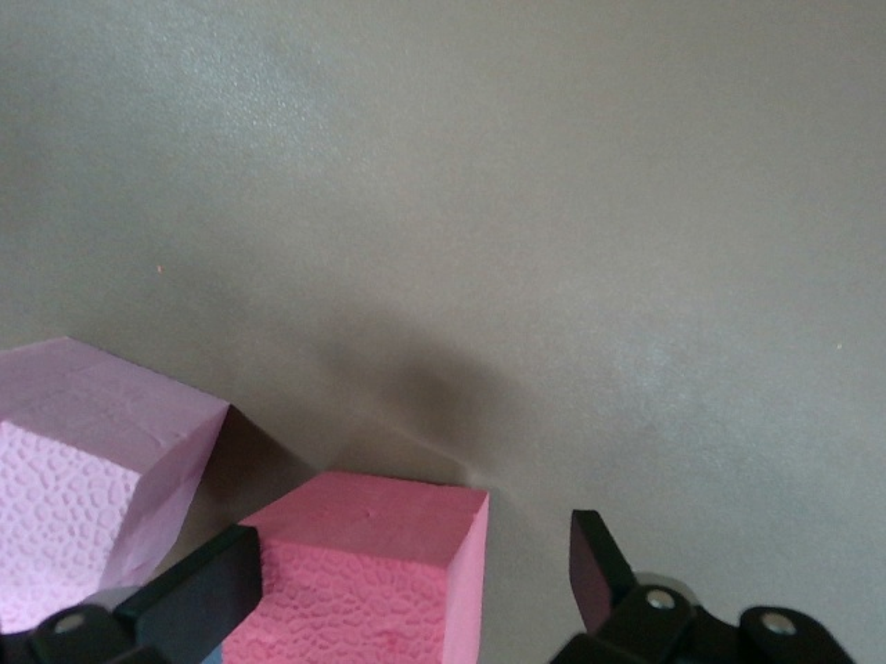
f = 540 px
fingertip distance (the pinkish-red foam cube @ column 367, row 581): 32mm
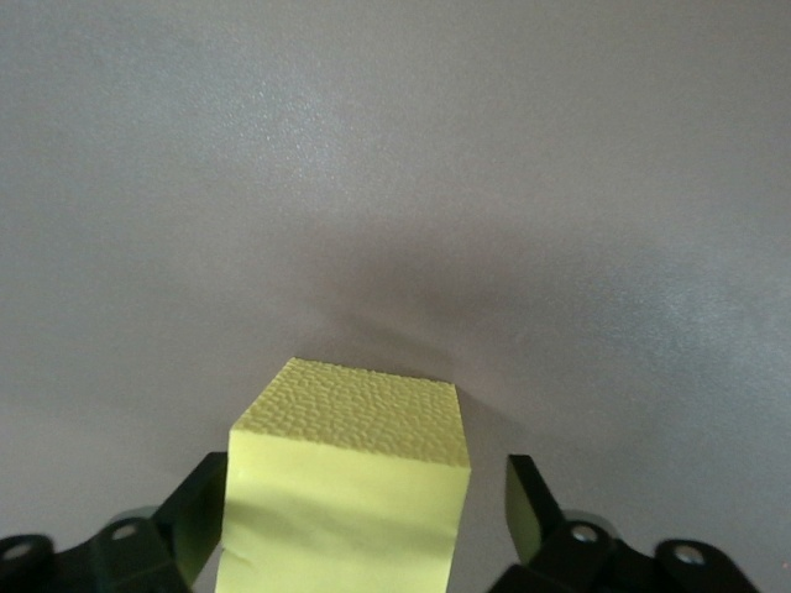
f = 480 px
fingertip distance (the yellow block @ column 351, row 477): 49mm
